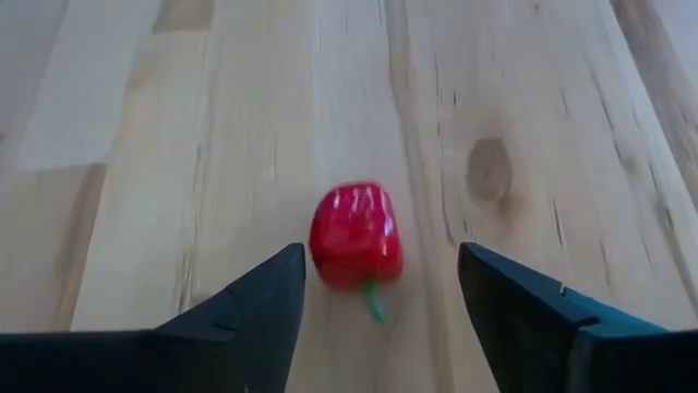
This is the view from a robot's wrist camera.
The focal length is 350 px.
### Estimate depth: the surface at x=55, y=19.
About 0.181 m.

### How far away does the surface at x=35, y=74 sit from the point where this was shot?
Somewhere near 0.168 m.

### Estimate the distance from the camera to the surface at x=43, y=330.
I'd say 0.126 m.

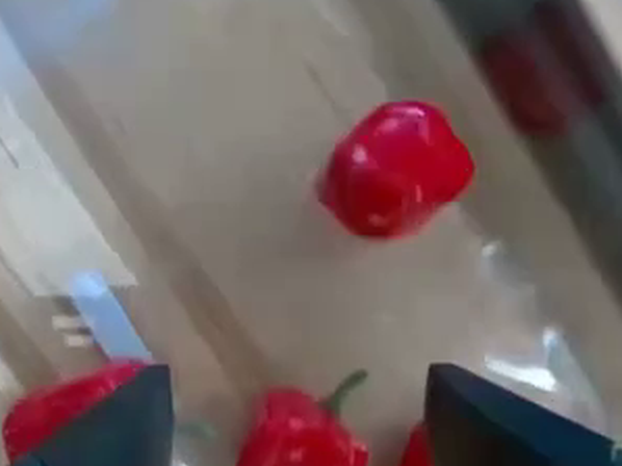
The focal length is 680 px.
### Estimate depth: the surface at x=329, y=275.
About 0.169 m.

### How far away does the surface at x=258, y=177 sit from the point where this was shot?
Somewhere near 0.167 m.

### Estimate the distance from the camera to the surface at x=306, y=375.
I'd say 0.168 m.

